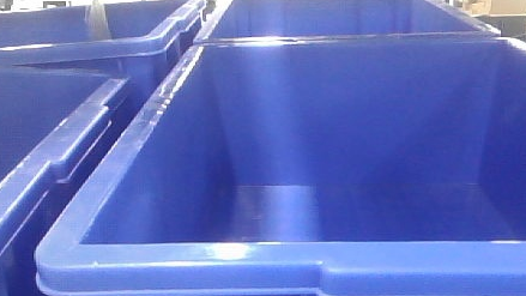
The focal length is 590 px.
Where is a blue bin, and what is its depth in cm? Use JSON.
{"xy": [405, 12], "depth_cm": 107.5}
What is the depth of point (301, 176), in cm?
70.8
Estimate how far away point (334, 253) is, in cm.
24.9
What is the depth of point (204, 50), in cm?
65.8
